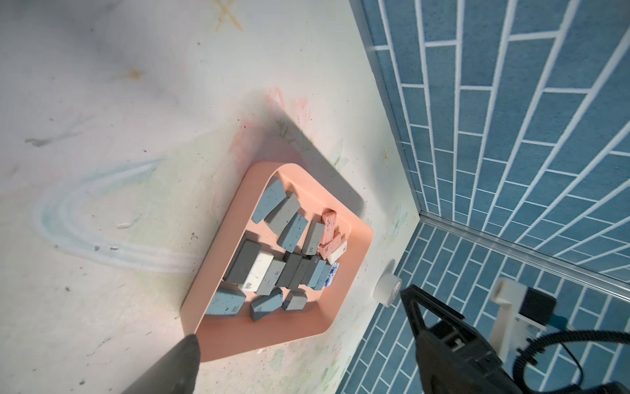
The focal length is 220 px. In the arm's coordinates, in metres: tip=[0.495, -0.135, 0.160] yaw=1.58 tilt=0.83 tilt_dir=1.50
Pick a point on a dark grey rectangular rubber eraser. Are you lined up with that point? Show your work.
Dark grey rectangular rubber eraser: at (250, 249)
Where the gripper would land if it went straight down: (178, 215)
Error right in the image ≈ 0.050 m
Error up in the image ≈ -0.056 m
Image right, in the arm's axes = (cos(yaw), sin(yaw)) = (cos(1.58), sin(1.58)) = (-0.009, 1.000)
Image up, in the arm's axes = (-sin(yaw), cos(yaw)) = (-1.000, -0.009)
Move = error right * image right + error up * image up = 0.050 * (-0.009, 1.000) + (-0.056) * (-1.000, -0.009) = (0.056, 0.051) m
Goal = tip + move = (0.495, -0.135) + (0.056, 0.051) = (0.551, -0.084) m
Length of the move = sqrt(0.056^2 + 0.051^2) = 0.076 m
Lined up (within 0.02 m)? 0.076 >= 0.02, so no
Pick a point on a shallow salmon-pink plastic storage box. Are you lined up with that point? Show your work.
Shallow salmon-pink plastic storage box: at (228, 335)
Where the gripper would land if it went straight down: (178, 215)
Error right in the image ≈ 0.005 m
Error up in the image ≈ -0.136 m
Image right, in the arm's axes = (cos(yaw), sin(yaw)) = (cos(1.58), sin(1.58)) = (-0.009, 1.000)
Image up, in the arm's axes = (-sin(yaw), cos(yaw)) = (-1.000, -0.009)
Move = error right * image right + error up * image up = 0.005 * (-0.009, 1.000) + (-0.136) * (-1.000, -0.009) = (0.136, 0.006) m
Goal = tip + move = (0.495, -0.135) + (0.136, 0.006) = (0.631, -0.129) m
Length of the move = sqrt(0.136^2 + 0.006^2) = 0.136 m
Lined up (within 0.02 m)? 0.136 >= 0.02, so no
